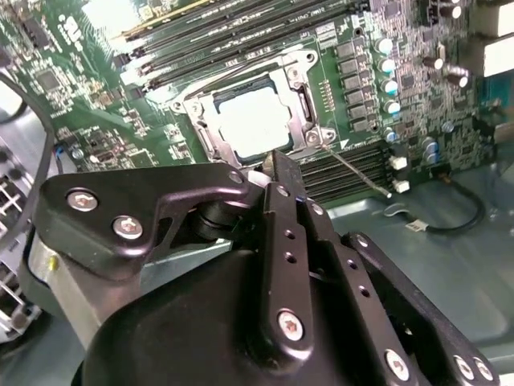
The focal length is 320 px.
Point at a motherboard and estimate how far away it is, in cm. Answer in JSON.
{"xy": [145, 84], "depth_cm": 21.0}
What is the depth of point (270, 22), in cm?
19.2
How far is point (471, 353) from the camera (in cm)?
8.8
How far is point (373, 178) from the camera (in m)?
0.248
